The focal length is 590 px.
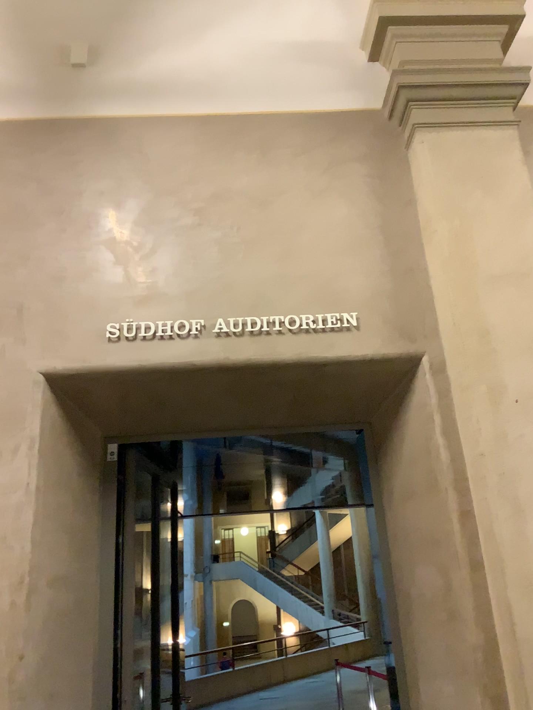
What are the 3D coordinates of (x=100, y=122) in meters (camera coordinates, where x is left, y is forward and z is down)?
(0.92, 3.29, -1.25)

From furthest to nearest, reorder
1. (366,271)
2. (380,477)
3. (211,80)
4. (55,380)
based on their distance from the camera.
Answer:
(211,80) > (380,477) > (366,271) > (55,380)

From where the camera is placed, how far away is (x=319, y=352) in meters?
2.83

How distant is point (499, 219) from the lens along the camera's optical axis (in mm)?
2916

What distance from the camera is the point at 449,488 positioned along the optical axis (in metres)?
2.61

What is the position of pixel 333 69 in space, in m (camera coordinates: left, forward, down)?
(-0.40, 3.48, -1.64)

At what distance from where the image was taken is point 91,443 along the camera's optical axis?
312cm

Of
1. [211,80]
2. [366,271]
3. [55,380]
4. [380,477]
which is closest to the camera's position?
[55,380]

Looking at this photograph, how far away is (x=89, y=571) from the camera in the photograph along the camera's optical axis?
290 cm

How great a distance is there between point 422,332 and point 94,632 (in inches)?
84.9

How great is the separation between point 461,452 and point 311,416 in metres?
0.87

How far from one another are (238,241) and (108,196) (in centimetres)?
73

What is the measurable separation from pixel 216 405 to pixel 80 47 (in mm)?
2262

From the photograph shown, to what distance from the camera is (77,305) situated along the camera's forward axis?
2.87m

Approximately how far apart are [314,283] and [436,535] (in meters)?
1.32

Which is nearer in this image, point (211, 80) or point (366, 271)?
point (366, 271)

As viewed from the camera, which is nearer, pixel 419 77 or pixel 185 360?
pixel 185 360

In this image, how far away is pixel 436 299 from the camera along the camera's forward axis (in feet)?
9.29

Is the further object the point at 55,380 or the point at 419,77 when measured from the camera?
the point at 419,77

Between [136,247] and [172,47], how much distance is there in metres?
1.36

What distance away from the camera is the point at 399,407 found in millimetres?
3023

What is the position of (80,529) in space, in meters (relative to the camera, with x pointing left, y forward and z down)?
(0.89, 2.86, 0.88)

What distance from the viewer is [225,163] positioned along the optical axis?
3219 millimetres
